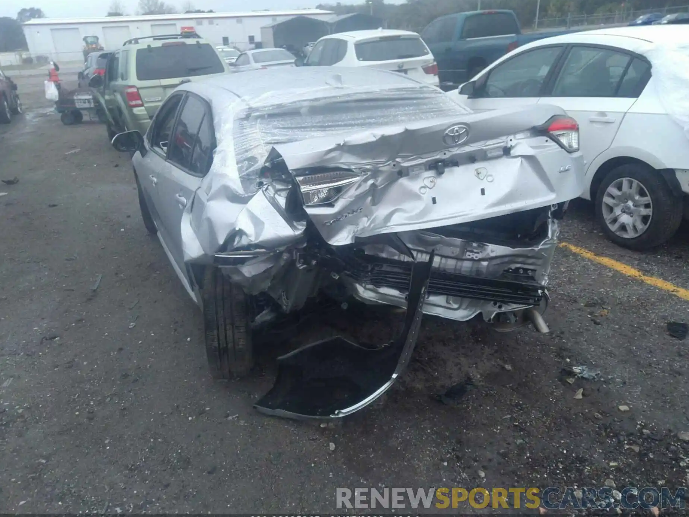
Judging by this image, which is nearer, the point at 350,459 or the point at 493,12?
the point at 350,459

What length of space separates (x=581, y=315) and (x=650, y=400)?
36.7 inches

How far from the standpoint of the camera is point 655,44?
4496 mm

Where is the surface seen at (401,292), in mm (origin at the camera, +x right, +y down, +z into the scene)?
(289, 176, 2788)

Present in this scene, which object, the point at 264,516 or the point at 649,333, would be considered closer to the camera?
the point at 264,516

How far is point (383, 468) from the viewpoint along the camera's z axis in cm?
264

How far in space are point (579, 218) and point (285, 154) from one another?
4.00 metres

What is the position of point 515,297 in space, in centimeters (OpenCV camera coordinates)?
(90, 20, 287)

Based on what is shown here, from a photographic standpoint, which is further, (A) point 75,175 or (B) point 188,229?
(A) point 75,175

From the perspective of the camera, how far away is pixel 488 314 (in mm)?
3005

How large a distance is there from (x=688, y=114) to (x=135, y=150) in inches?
181

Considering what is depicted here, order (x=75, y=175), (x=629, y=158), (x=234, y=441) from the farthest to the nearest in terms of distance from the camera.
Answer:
(x=75, y=175), (x=629, y=158), (x=234, y=441)

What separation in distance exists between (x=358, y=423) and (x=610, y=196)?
126 inches

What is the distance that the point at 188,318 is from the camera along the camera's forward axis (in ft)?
13.5

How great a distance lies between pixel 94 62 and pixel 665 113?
55.6 feet

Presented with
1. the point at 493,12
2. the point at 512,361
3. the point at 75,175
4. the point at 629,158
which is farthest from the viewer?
the point at 493,12

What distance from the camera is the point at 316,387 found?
3135 millimetres

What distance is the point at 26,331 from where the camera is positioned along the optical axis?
161 inches

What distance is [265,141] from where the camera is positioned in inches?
124

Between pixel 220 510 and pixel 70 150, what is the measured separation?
1056 cm

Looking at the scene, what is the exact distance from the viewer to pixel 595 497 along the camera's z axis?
2.43 meters

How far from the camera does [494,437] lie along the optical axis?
9.15ft

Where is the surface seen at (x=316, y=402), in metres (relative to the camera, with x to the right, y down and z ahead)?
(-0.15, 0.79, 3.00)
